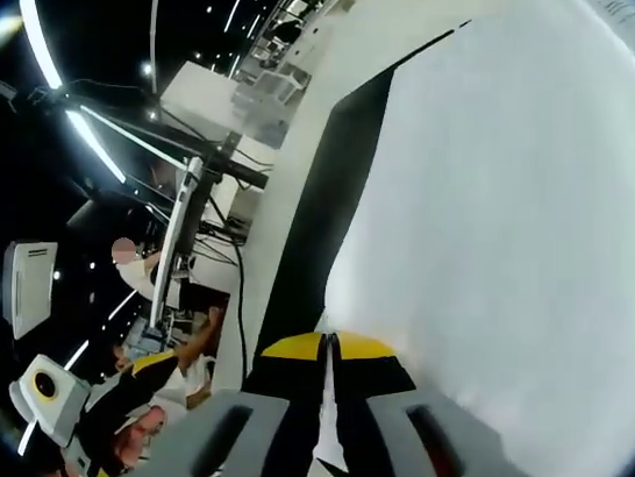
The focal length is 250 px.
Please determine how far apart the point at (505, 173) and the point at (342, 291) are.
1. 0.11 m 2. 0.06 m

1. 0.11 m

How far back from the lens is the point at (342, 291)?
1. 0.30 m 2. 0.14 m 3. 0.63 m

2. 0.14 m

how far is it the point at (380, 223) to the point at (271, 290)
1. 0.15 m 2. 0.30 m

1. 0.15 m

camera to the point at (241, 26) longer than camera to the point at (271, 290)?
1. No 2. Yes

2. Yes

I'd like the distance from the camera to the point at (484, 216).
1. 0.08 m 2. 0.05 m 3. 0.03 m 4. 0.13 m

1. 0.08 m

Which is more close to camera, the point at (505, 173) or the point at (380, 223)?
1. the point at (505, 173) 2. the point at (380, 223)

1. the point at (505, 173)

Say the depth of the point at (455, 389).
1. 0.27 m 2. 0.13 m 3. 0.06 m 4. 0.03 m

3. 0.06 m

